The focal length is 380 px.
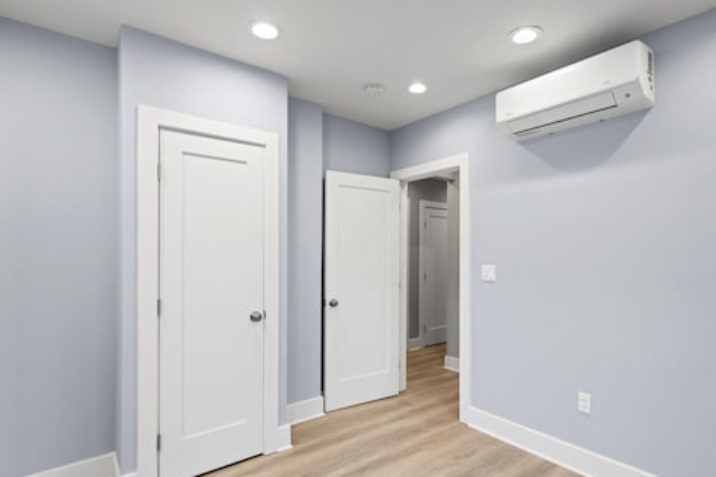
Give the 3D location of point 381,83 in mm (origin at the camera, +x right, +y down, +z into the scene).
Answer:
(188, -1171, 2936)

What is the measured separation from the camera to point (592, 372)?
2.33 m

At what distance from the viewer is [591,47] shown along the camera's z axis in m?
2.35

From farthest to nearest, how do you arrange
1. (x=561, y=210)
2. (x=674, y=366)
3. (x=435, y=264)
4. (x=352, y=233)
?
(x=435, y=264) → (x=352, y=233) → (x=561, y=210) → (x=674, y=366)

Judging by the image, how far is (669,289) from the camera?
6.63ft

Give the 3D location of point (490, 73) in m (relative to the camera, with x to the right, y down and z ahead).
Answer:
(0.95, -1.18, 2.73)

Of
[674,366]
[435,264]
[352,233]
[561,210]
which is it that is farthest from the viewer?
[435,264]

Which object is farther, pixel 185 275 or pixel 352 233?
pixel 352 233

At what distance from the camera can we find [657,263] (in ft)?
6.80

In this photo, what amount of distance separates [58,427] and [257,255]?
149 centimetres

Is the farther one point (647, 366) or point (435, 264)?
point (435, 264)

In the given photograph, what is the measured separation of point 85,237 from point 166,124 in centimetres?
85

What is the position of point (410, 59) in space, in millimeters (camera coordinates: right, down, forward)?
(357, -1190, 2576)

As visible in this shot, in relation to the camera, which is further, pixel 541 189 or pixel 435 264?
pixel 435 264

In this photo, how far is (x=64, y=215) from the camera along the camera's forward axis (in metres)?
2.34

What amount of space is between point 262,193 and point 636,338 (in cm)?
252

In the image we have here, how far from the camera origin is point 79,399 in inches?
91.9

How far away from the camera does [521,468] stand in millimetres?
2397

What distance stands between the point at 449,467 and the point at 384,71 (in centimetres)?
273

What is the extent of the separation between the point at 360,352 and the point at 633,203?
7.99ft

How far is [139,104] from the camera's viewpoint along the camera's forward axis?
2.30 metres

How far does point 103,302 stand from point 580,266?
304 cm

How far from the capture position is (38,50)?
2324 millimetres
